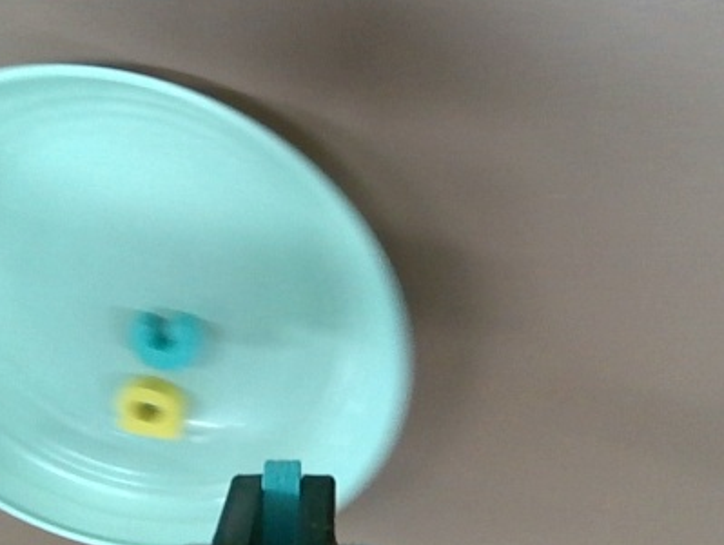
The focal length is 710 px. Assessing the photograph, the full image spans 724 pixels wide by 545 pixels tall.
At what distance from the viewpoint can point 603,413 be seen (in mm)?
270

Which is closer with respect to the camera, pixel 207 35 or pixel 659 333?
pixel 207 35

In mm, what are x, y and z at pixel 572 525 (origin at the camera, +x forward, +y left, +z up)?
(300, -87, -105)

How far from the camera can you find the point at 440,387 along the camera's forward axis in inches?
10.57

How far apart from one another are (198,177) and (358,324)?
0.237 feet

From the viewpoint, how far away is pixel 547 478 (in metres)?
0.288

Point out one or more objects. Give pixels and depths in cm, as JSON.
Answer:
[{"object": "green plate", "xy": [11, 226], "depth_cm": 23.8}]

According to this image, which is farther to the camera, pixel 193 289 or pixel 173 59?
pixel 193 289

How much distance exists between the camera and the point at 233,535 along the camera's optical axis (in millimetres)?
133

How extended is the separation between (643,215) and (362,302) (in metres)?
0.095

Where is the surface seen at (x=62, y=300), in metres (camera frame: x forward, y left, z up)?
(0.253, 0.110, -0.010)

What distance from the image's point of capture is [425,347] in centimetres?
26.0

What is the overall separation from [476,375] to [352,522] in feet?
0.305

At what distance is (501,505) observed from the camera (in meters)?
0.296

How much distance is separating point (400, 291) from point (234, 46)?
99 mm

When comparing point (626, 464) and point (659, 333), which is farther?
point (626, 464)

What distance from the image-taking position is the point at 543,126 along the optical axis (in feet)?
0.715

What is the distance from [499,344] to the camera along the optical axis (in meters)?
0.257
